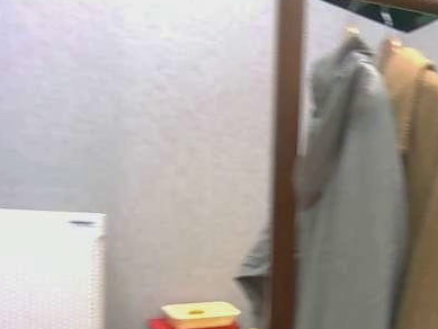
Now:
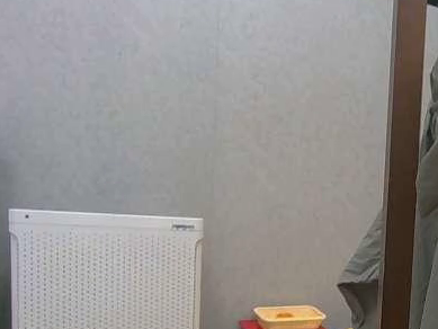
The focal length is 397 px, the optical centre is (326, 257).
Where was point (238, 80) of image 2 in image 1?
[141, 70]
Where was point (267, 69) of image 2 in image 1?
[173, 60]
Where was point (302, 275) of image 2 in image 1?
[216, 272]
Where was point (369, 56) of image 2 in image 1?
hidden
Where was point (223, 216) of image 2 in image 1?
[129, 213]
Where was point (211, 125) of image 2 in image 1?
[112, 117]
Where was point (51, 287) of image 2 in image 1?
out of view
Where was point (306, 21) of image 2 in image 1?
[215, 15]
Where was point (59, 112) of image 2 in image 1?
out of view
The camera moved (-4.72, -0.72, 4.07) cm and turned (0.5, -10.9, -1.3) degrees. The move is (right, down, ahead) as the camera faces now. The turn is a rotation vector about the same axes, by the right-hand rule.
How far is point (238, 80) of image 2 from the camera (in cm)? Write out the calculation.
In image 1: (141, 70)
Lens distortion: small
Without the rotation = (141, 70) rotated by (-0.5, 10.9, 1.3) degrees = (231, 83)
Shift in x = 231 - 238 = -7 px, too small to triangulate
Depth by eye ~ 178.0 cm
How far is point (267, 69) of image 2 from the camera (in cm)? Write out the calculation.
In image 1: (173, 60)
Lens distortion: small
Without the rotation = (173, 60) rotated by (-0.5, 10.9, 1.3) degrees = (259, 72)
Shift in x = 259 - 267 = -8 px, too small to triangulate
Depth by eye ~ 182.5 cm
